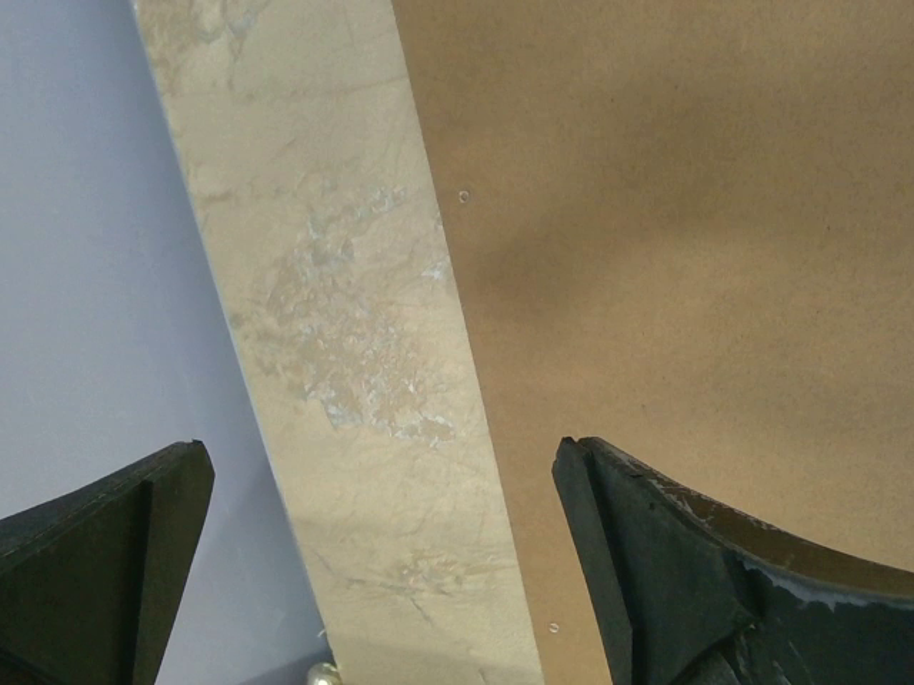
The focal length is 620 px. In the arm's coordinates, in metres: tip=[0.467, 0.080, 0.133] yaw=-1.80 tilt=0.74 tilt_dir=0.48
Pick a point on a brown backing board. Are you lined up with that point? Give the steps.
Brown backing board: at (733, 163)
Spot straight below the gripper: (544, 342)
Gap right in the picture ~ 0.058 m
Gap up in the picture ~ 0.067 m
Picture right, in the arm's axes = (cos(yaw), sin(yaw)) = (cos(-1.80), sin(-1.80)) = (-0.227, -0.974)
Picture up, in the arm's axes = (-sin(yaw), cos(yaw)) = (0.974, -0.227)
Move = gap right * picture right + gap up * picture up = 0.058 * (-0.227, -0.974) + 0.067 * (0.974, -0.227) = (0.052, -0.072) m
New position = tip + move = (0.467, 0.080) + (0.052, -0.072) = (0.519, 0.008) m
Length of the move = sqrt(0.052**2 + (-0.072)**2) = 0.089 m
Lined up (within 0.02 m)? 0.089 >= 0.02, so no
